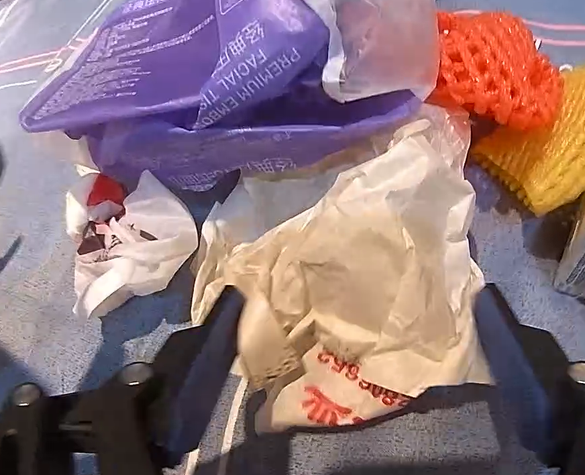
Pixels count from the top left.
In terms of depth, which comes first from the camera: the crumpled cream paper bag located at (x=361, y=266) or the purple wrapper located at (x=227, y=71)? The crumpled cream paper bag
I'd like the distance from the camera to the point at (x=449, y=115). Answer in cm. 11.9 centimeters
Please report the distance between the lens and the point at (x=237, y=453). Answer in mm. 133 millimeters
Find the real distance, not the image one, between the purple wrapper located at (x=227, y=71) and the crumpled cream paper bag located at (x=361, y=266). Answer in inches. 2.8 inches
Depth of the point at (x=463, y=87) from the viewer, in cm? 11.7 centimeters
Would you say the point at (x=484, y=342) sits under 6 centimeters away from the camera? No
